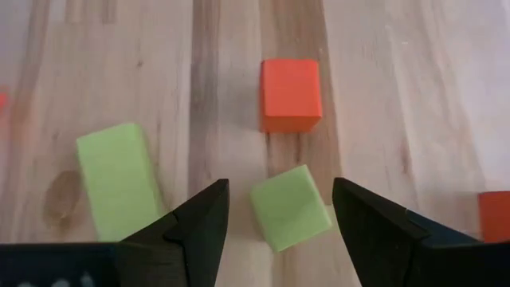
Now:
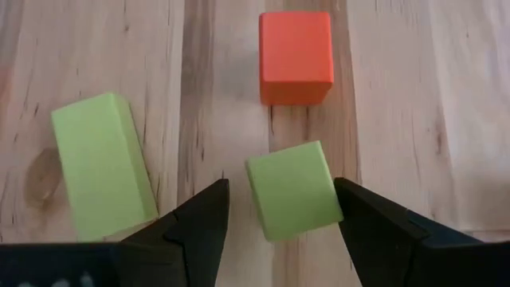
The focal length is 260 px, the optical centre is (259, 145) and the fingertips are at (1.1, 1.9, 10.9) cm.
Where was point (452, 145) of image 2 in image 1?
[415, 166]
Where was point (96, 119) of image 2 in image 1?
[118, 145]
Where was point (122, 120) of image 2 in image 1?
[141, 146]
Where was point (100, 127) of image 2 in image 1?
[121, 153]
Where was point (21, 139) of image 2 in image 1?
[40, 162]
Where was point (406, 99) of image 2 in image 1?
[378, 128]
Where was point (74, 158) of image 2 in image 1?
[98, 179]
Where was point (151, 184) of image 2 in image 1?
[163, 203]
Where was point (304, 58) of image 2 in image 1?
[298, 97]
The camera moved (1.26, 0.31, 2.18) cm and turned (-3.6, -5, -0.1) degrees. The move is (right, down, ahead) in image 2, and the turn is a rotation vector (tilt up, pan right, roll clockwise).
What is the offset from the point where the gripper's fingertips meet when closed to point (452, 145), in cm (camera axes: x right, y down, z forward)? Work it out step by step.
In image 1: (415, 166)
Lens distortion: small
With the camera's turn undone = (415, 166) rotated by (3.6, 5, 0.1) degrees = (447, 151)
Parallax in y = 151 − 145 = 6 px, too small to triangulate
Estimated depth ≈ 12.8 cm
Right of the camera = (x − centre x) × depth ÷ focal length = (452 − 259) × 12.8 ÷ 260 = 9.5 cm
Down from the camera = (y − centre y) × depth ÷ focal length = (145 − 145) × 12.8 ÷ 260 = 0.0 cm
From the fingertips = (right, down, depth) − fingertips = (9.5, 0.0, 12.8) − (1.1, 1.9, 10.9) = (8.4, -1.9, 1.9) cm
Between the fingers? no
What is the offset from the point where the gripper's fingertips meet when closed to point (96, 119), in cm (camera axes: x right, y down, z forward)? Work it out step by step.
In image 1: (118, 145)
Lens distortion: small
With the camera's turn undone = (118, 145) rotated by (3.6, 5, 0.1) degrees = (146, 129)
Parallax in x = 146 − 96 = 50 px
Pixels from centre = 146 − 259 = -113 px
Depth = (focal length × move right − pixels from centre × move ahead) ÷ parallax = (260 × 1.26 − (-113) × 2.18) ÷ 50 = (327.6 − (-246.34)) ÷ 50 = 573.94 ÷ 50 = 11.5 cm
Right of the camera = (x − centre x) × depth ÷ focal length = (96 − 259) × 11.5 ÷ 260 = -7.2 cm
Down from the camera = (y − centre y) × depth ÷ focal length = (119 − 145) × 11.5 ÷ 260 = -1.1 cm
From the fingertips = (right, down, depth) − fingertips = (-7.2, -1.1, 11.5) − (1.1, 1.9, 10.9) = (-8.3, -3.0, 0.6) cm
Between the fingers? no
